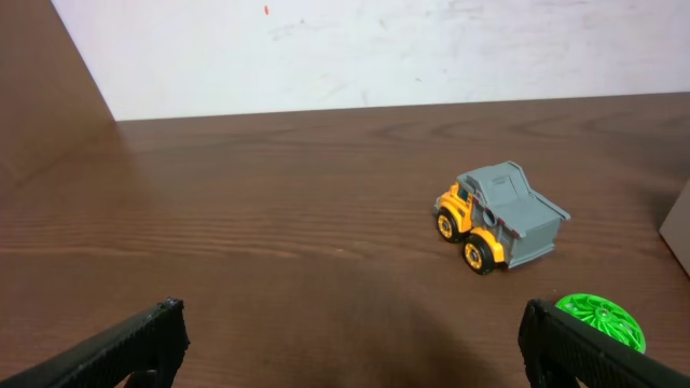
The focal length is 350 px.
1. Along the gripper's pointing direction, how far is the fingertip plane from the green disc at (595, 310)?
Measured along the approach axis, the fingertips are short of the green disc at (595, 310) by 10.4 cm.
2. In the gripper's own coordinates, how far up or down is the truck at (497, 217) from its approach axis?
For the arm to point straight at the truck at (497, 217), its up/down shift in the gripper's own frame is 6.0 cm down.
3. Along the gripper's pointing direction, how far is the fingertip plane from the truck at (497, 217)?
Measured along the approach axis, the fingertips are short of the truck at (497, 217) by 16.1 cm.
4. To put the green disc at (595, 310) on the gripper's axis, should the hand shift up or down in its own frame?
To aim directly at the green disc at (595, 310), the end effector must shift, in its own frame, down.
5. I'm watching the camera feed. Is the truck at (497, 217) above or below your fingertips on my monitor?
The truck at (497, 217) appears above the fingertips in the photo.
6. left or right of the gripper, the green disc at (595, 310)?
To reach the green disc at (595, 310), the hand has to go right.
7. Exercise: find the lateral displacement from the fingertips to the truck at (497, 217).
Centering the tool tip on the truck at (497, 217) calls for a sideways translation of 11.5 cm right.
